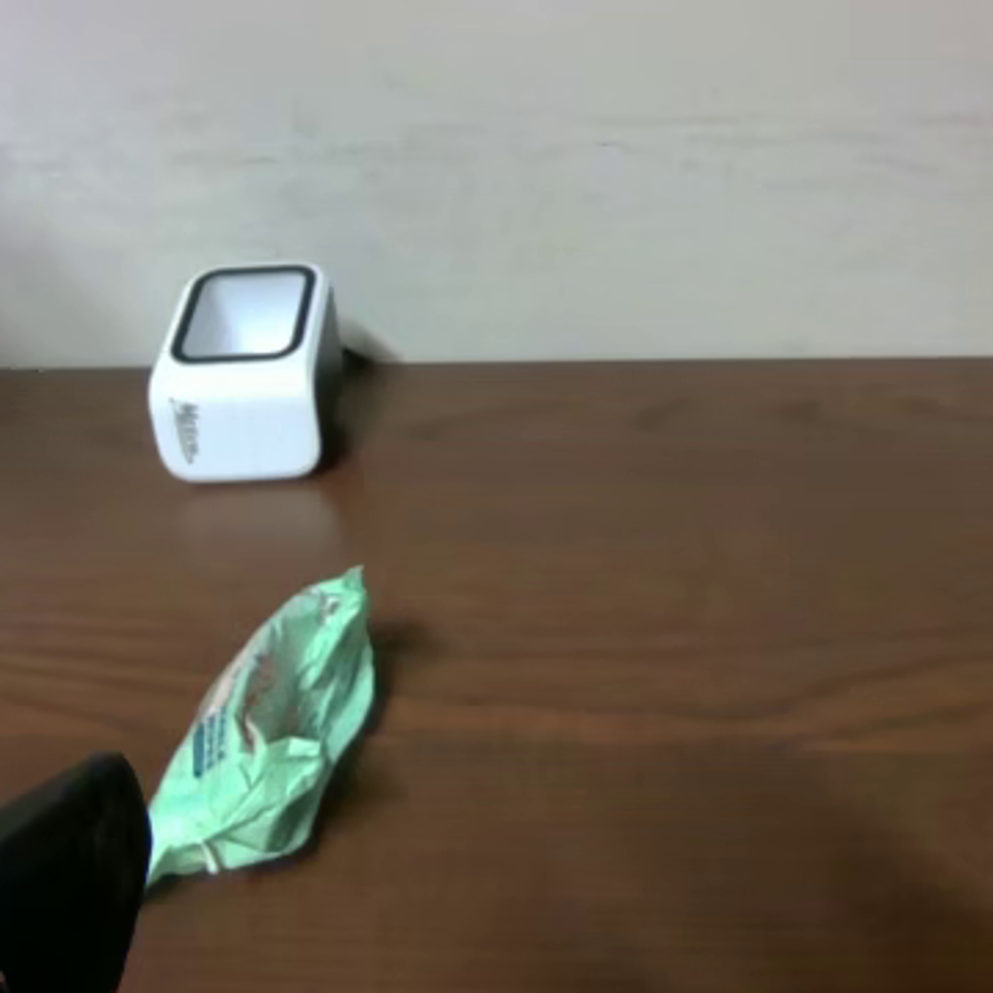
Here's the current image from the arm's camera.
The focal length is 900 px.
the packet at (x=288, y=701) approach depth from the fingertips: 163 mm
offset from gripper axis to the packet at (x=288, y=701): left: 95 mm, then down: 111 mm
